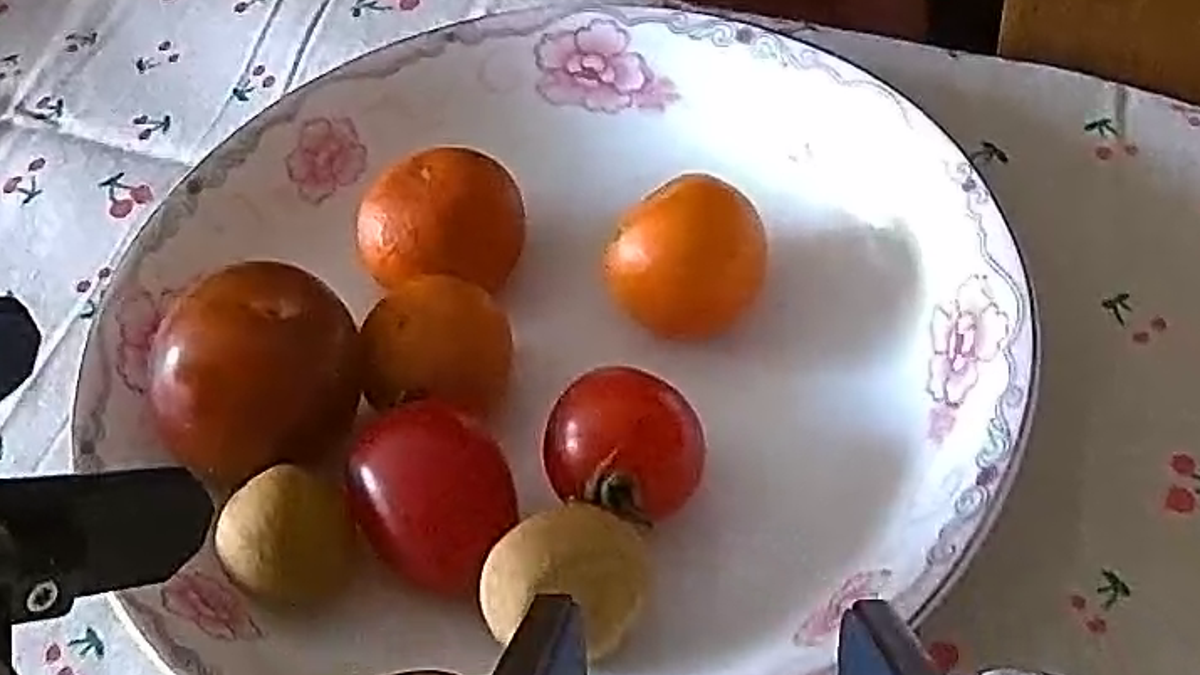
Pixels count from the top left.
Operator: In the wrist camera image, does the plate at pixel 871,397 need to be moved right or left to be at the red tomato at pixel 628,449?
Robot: Left.
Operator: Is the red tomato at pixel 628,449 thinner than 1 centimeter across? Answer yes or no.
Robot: No.
